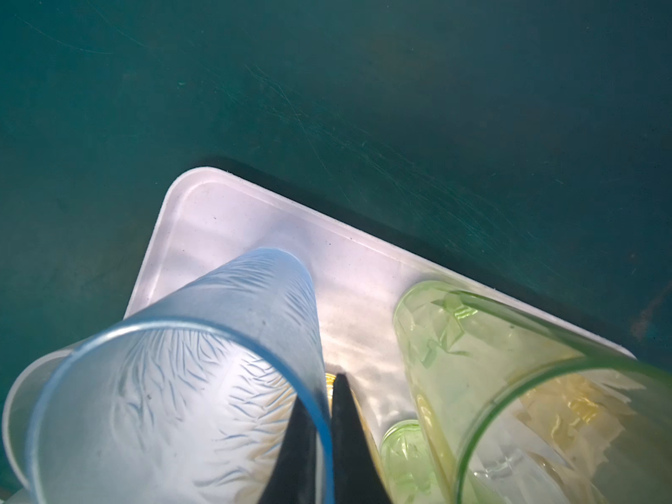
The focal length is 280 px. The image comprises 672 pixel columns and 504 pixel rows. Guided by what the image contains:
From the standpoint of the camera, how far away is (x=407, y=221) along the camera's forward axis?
0.224m

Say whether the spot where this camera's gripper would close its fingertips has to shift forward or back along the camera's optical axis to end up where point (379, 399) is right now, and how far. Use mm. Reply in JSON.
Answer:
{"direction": "forward", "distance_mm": 142}

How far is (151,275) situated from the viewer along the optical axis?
8.63 inches

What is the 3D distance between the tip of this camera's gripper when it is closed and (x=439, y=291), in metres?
0.153

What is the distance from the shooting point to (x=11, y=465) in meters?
0.237

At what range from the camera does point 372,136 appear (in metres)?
0.216

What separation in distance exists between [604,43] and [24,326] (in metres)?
0.506

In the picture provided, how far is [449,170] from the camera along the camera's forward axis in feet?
0.722

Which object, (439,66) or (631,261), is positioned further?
(631,261)

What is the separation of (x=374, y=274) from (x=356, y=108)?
0.394 ft

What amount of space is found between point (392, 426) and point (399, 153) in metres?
0.203

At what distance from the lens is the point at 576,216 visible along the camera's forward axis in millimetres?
227

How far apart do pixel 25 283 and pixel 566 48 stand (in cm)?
46.3

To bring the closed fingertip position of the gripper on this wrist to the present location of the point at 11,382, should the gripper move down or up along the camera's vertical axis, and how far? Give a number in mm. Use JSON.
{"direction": "down", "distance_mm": 63}

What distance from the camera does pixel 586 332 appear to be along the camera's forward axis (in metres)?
0.232

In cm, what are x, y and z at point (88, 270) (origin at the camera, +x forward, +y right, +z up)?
(22.3, -20.8, -1.4)

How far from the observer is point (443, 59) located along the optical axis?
0.689 ft

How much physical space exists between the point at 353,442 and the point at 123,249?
9.42 inches

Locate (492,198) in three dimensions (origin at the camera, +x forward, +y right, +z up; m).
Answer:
(0.224, 0.118, 0.039)

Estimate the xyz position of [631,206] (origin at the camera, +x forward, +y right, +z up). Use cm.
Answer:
(22.7, 21.9, 3.2)

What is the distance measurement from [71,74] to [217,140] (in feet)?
0.427

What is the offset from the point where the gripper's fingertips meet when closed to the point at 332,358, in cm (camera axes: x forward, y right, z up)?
(13.6, 0.4, -3.5)

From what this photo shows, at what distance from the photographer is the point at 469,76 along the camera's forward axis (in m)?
0.212
